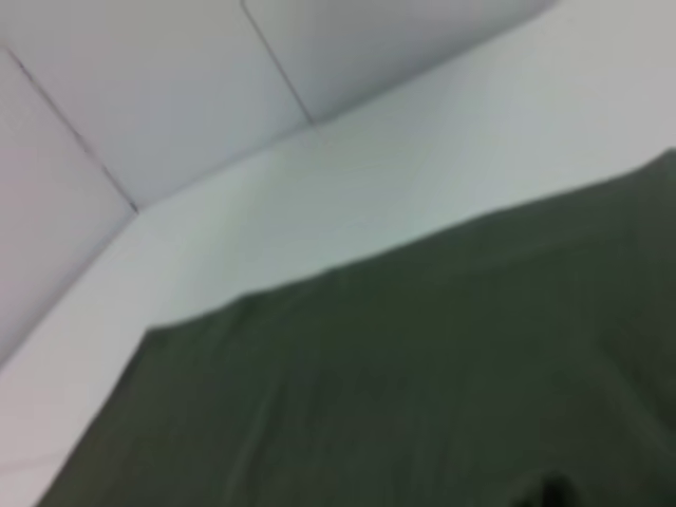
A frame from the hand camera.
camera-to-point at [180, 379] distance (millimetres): 569
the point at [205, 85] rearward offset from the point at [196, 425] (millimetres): 496
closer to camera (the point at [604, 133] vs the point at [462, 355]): point at [462, 355]
